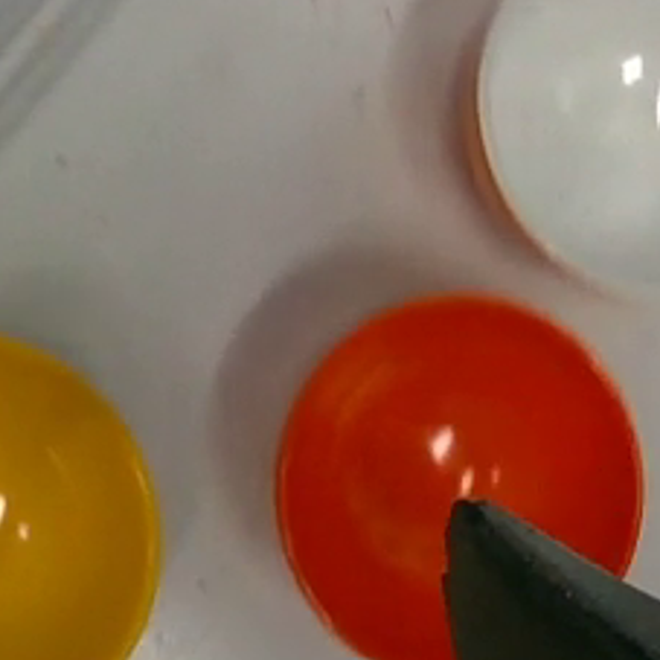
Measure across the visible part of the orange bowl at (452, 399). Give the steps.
True size ≈ 11.1 cm
Edge pixels: (296, 574), (605, 377)
Apparent size = √((605 - 296)² + (574 - 377)²) = 366 px
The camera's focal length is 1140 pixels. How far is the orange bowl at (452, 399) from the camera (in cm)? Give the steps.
Depth = focal length · true size / apparent size = 1140 · 11.1 / 366 = 34.6 cm
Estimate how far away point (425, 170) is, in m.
0.39
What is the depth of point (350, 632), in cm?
32.5
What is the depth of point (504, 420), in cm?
35.7
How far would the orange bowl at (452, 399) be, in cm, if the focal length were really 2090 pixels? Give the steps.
Depth = focal length · true size / apparent size = 2090 · 11.1 / 366 = 63.4 cm
